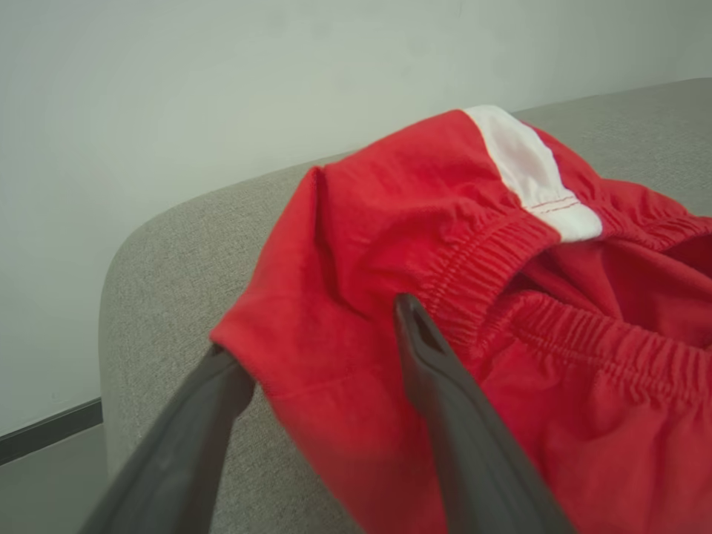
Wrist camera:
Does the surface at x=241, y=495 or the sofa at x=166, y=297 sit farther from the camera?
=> sofa at x=166, y=297
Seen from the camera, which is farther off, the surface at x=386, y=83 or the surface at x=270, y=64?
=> surface at x=386, y=83
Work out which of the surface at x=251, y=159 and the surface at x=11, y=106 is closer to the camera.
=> surface at x=11, y=106
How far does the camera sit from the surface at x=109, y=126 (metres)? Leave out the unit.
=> 0.318
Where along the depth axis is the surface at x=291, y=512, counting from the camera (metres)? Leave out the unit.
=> 0.108
